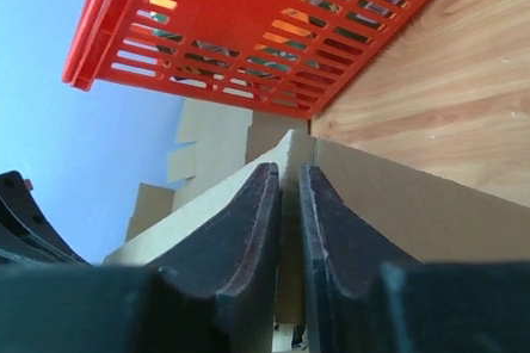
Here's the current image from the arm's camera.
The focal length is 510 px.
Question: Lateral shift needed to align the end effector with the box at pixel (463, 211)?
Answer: Roughly 0.062 m to the right for the box at pixel (463, 211).

